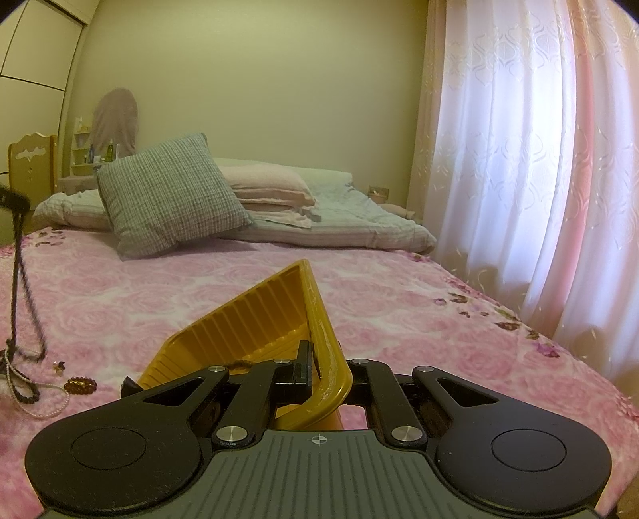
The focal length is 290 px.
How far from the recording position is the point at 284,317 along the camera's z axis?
0.338m

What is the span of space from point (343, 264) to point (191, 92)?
6.060 feet

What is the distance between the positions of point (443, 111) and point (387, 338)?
6.086ft

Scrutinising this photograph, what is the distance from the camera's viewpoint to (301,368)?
0.326 feet

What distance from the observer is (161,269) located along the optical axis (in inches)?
25.05

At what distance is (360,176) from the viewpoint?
2.204 meters

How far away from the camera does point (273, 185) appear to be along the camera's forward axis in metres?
0.975

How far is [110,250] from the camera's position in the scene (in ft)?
2.282

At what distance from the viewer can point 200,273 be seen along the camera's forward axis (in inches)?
25.65

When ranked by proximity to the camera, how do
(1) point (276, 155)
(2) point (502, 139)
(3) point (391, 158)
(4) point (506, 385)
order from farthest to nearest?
(3) point (391, 158) → (1) point (276, 155) → (2) point (502, 139) → (4) point (506, 385)

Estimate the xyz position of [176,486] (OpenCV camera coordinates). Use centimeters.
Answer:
(-2.5, 3.7, 3.8)

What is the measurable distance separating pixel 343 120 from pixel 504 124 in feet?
3.921

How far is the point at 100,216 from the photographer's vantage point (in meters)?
0.825

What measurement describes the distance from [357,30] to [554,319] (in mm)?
2356

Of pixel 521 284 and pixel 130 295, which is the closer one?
pixel 130 295

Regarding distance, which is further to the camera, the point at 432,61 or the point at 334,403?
the point at 432,61

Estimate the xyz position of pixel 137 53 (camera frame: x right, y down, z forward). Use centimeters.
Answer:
(-140.2, -171.5, 148.7)

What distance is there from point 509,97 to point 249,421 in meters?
1.760

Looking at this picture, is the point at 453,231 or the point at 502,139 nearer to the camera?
the point at 502,139

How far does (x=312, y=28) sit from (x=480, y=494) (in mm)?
2541

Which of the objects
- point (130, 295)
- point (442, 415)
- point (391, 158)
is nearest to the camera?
point (442, 415)

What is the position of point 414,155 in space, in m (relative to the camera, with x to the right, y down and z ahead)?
(0.741, -0.941, 2.127)

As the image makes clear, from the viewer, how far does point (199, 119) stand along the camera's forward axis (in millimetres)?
1810
